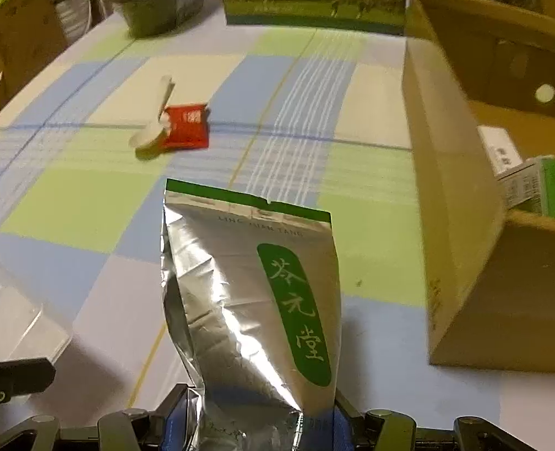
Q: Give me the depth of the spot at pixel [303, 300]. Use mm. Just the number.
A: 128
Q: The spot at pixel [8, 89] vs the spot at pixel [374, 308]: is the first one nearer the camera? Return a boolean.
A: false
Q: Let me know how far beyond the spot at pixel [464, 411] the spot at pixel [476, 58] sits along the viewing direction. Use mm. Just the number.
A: 182
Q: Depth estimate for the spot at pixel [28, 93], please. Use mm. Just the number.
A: 539
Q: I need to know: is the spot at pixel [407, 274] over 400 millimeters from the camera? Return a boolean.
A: false
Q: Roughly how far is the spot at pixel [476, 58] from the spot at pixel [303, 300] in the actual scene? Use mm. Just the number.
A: 402
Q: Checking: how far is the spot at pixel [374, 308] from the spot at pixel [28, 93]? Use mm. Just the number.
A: 591
